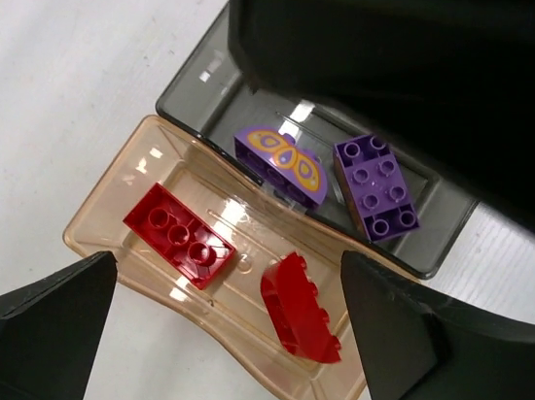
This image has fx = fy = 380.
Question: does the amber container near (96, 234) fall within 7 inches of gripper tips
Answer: yep

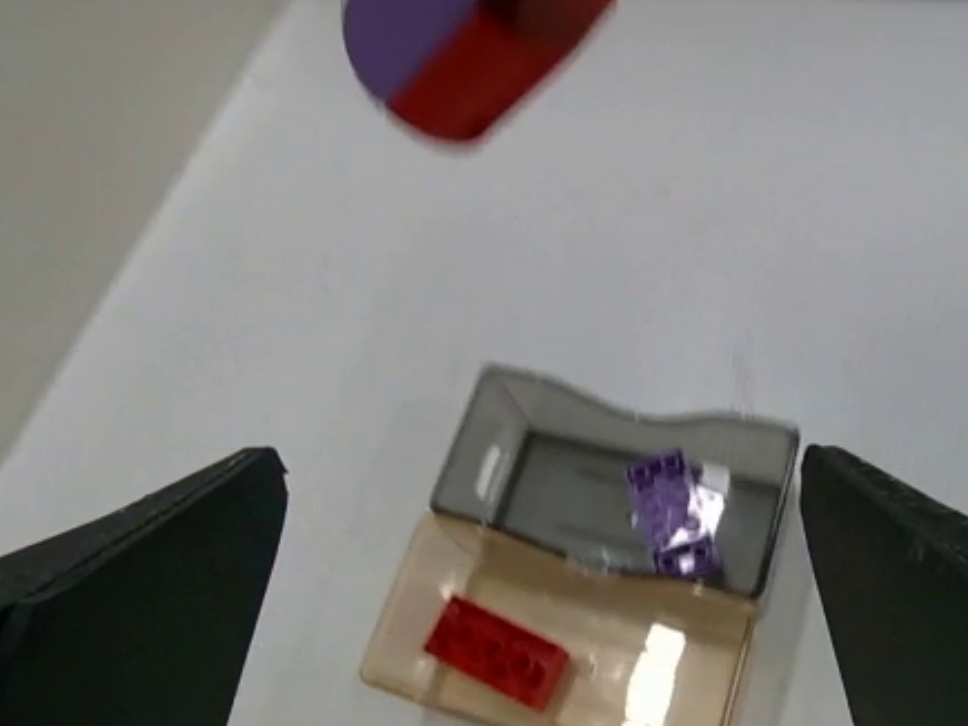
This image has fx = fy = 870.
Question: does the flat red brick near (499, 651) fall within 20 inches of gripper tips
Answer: yep

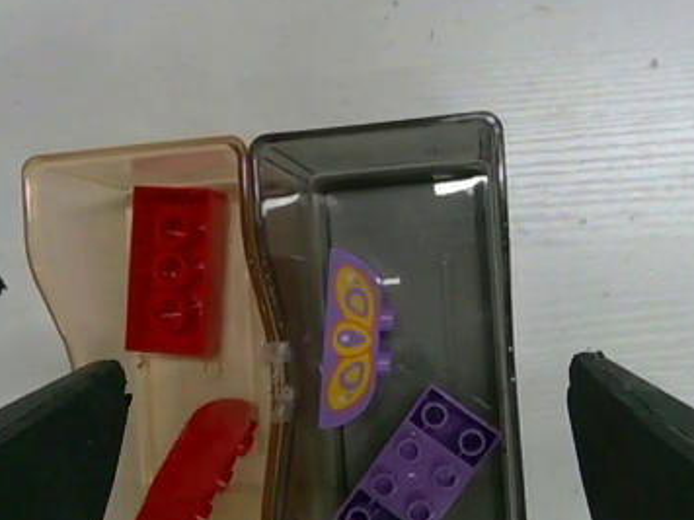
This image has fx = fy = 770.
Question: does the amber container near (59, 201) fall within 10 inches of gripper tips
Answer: yep

